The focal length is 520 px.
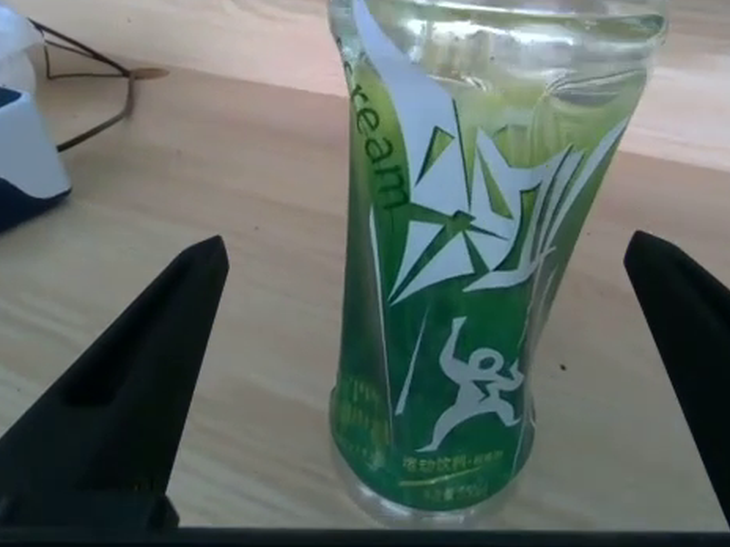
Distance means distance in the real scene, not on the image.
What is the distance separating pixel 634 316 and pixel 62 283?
300mm

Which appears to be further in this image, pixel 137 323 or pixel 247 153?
pixel 247 153

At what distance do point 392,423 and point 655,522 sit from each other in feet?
0.382

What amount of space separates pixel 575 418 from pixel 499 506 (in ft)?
0.179

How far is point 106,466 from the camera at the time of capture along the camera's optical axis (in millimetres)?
71

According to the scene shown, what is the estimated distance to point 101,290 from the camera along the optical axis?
0.275 metres

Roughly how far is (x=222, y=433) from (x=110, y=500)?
0.150 meters

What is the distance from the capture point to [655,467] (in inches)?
7.71

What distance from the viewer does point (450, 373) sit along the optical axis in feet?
0.381

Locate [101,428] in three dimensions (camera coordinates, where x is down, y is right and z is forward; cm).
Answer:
(2.1, -3.6, 7.2)

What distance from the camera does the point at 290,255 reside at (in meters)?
0.302

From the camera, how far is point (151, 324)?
0.092 meters

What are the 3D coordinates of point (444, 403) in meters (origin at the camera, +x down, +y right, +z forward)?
(0.031, 0.019, 0.124)

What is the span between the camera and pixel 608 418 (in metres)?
0.213

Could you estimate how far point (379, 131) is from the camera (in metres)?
0.084

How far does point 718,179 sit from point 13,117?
1.592 feet

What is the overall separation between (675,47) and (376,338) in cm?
39.4

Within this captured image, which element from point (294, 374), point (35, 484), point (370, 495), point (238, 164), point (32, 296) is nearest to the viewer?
point (35, 484)

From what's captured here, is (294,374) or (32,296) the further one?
(32,296)

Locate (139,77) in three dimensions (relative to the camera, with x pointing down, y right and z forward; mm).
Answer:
(-216, -248, 582)

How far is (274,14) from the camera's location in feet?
1.749

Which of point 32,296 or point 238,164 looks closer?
point 32,296

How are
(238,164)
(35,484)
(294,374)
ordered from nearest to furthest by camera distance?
1. (35,484)
2. (294,374)
3. (238,164)
